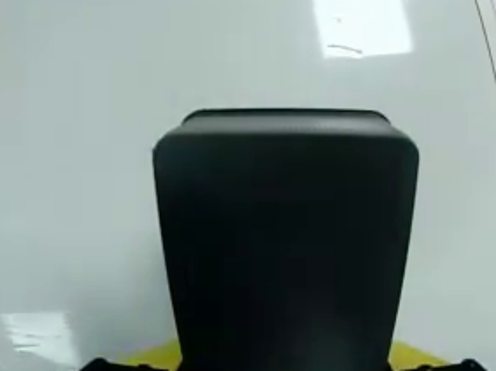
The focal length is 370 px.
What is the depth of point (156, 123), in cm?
17.3
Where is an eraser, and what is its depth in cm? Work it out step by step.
Location: (286, 289)
Endpoints: (170, 295), (400, 295)
Apparent size = 400 - 170 = 230 px
Real size ≈ 4.9 cm
Depth = focal length × real size / apparent size = 370 × 4.9 / 230 = 7.9 cm
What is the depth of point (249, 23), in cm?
17.1
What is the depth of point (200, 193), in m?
0.07
